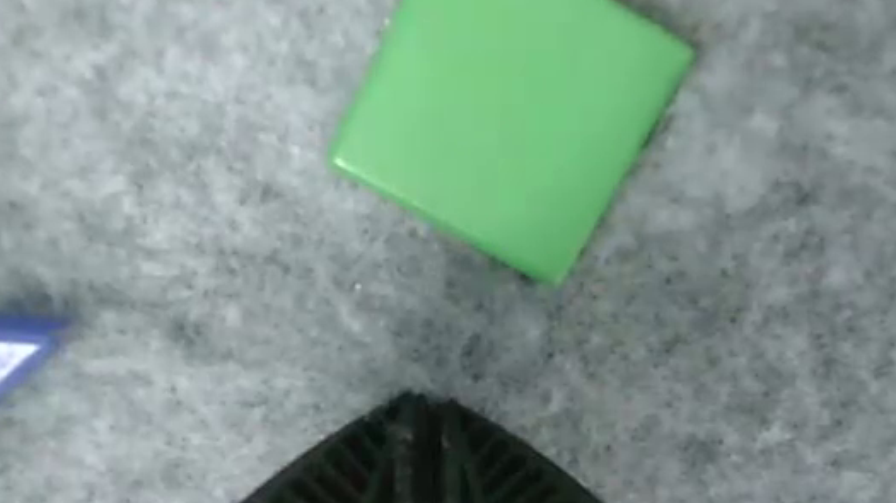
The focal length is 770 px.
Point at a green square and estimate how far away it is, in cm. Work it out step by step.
Pixel: (514, 91)
Edge pixels: (384, 29), (629, 169)
Size in pixels = √((629 - 384)² + (169 - 29)²) = 282 px
True size ≈ 3.5 cm
Distance = focal length · true size / size in pixels = 770 · 3.5 / 282 = 9.6 cm
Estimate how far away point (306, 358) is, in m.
0.114
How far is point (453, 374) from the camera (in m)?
0.115
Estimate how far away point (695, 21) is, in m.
0.103
